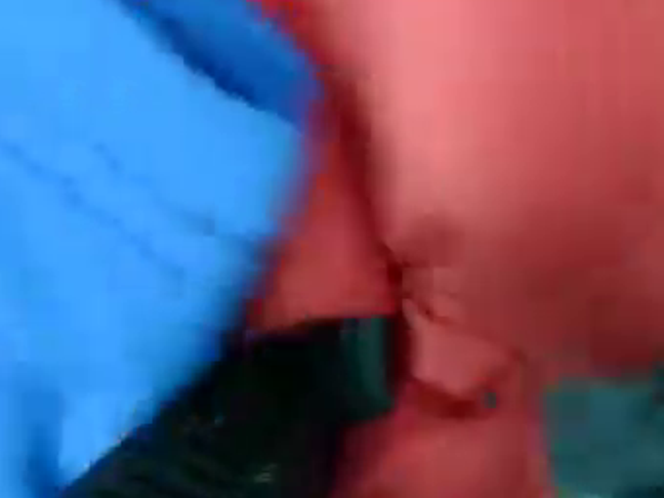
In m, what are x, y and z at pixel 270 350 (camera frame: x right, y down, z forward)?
(-0.008, 0.013, 0.116)

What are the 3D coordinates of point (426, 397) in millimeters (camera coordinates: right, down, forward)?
(12, 18, 113)

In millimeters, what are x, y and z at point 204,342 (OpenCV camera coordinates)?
(-16, 12, 118)

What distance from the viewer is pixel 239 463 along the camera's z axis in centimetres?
9.7

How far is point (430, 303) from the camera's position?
0.11 meters

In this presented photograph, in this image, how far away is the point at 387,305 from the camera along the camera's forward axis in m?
0.11

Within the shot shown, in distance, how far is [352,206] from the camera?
0.11 m

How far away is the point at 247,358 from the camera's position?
0.377 ft

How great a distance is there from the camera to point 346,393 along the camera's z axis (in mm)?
114

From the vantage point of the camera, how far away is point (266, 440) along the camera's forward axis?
10.1cm

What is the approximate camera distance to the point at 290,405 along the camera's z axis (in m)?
0.11

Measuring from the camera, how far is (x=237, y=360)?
115 millimetres
